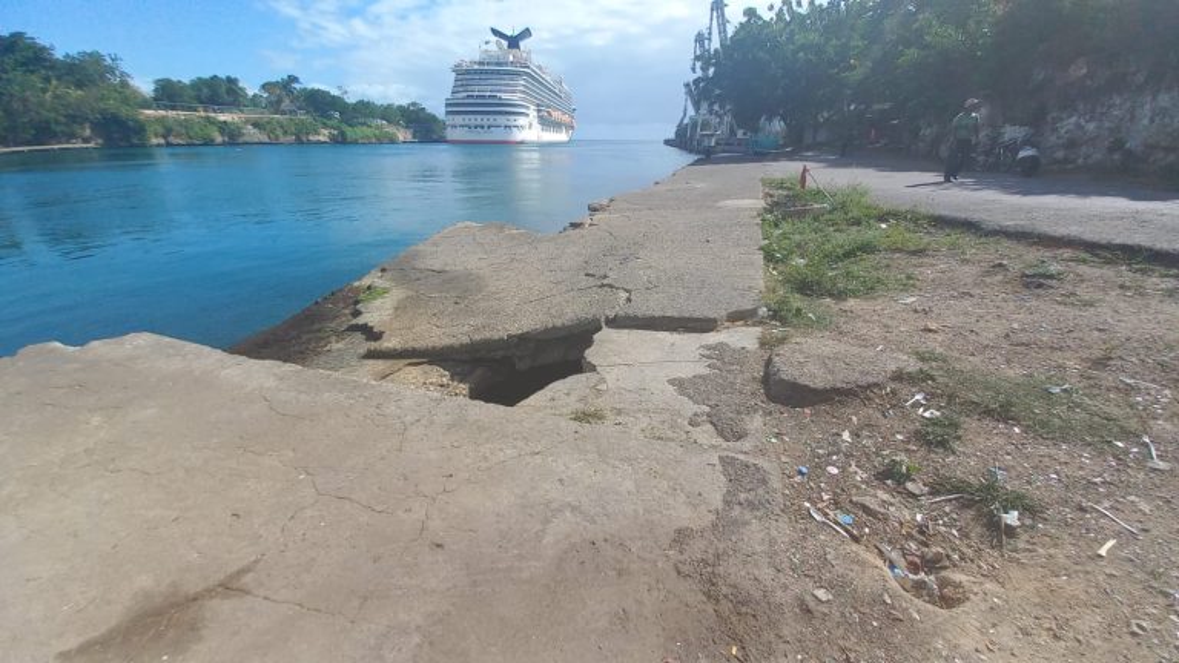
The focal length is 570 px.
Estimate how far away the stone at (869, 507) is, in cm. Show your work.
Edges: (851, 498), (888, 517)
Actual size ~ 17.0 cm
Size in pixels = sqrt((888 - 851)**2 + (517 - 498)**2) = 42 px
Distance = focal length * actual size / size in pixels = 570 * 17.0 / 42 = 230.7 cm
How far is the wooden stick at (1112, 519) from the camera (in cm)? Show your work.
Edges: (1089, 503), (1140, 536)
Actual size ~ 22.8 cm
Size in pixels = sqrt((1140 - 1089)**2 + (536 - 503)**2) = 61 px
Distance = focal length * actual size / size in pixels = 570 * 22.8 / 61 = 213.0 cm
